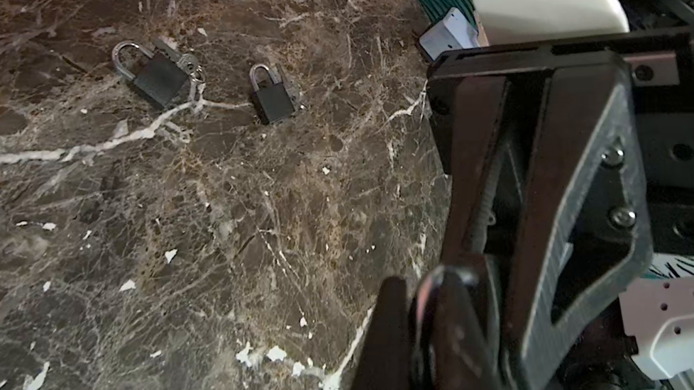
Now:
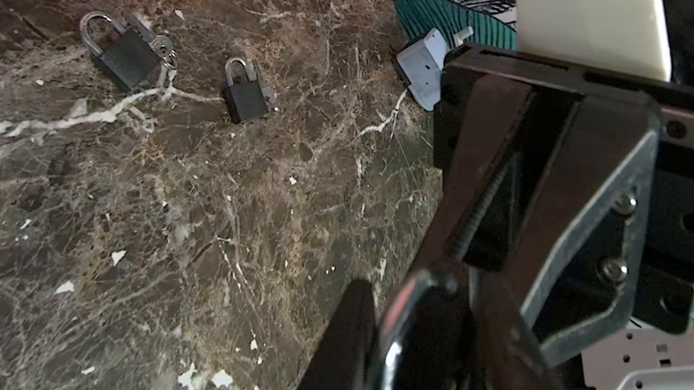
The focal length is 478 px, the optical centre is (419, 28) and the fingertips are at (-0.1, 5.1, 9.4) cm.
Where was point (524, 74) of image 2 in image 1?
[497, 66]
